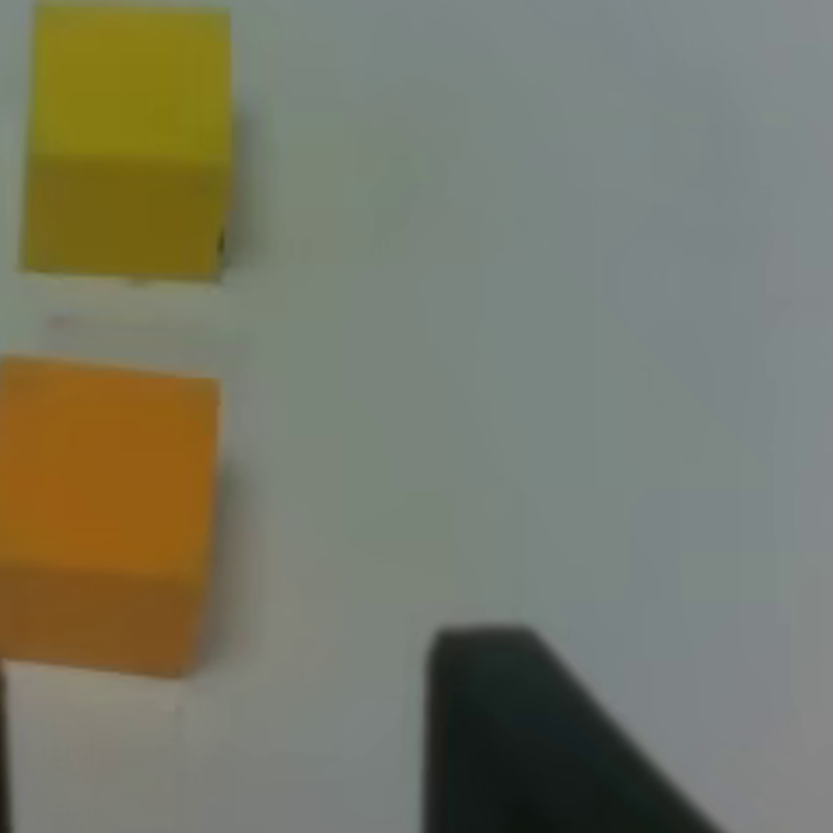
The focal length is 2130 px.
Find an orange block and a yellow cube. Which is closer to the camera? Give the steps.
Orange block: pixel (92, 540), depth ≈ 36.0 cm
Yellow cube: pixel (131, 138), depth ≈ 41.4 cm
Compare the depths: 36.0 < 41.4
Closer: orange block
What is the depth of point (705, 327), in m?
0.446
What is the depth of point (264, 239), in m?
0.453
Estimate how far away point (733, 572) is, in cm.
41.1
